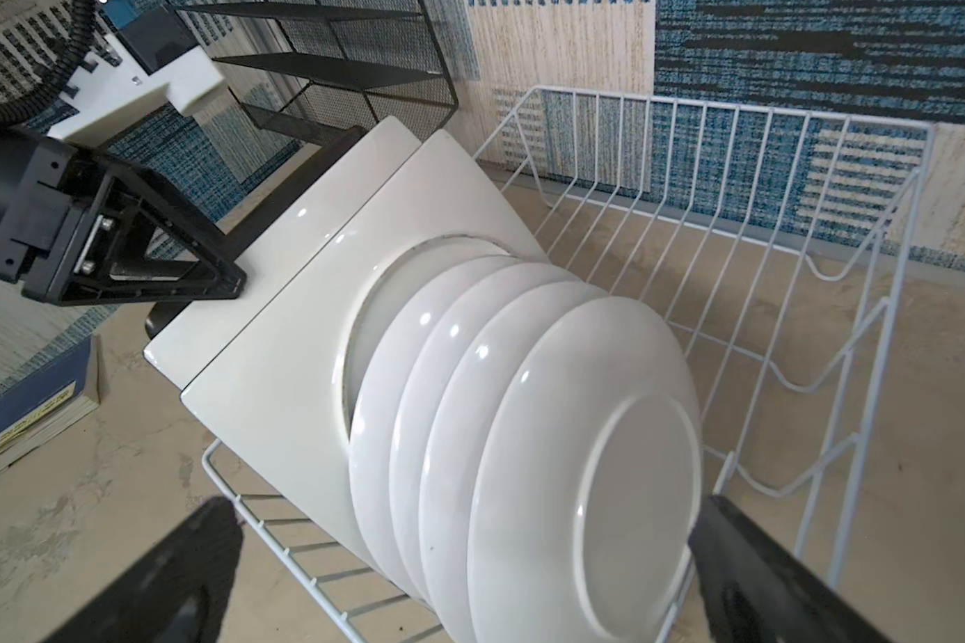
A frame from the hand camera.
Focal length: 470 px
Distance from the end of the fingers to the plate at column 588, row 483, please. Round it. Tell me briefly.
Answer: Approximately 14 cm.
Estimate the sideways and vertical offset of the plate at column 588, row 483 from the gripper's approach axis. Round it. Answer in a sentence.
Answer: Move 6 cm to the right and 9 cm down.
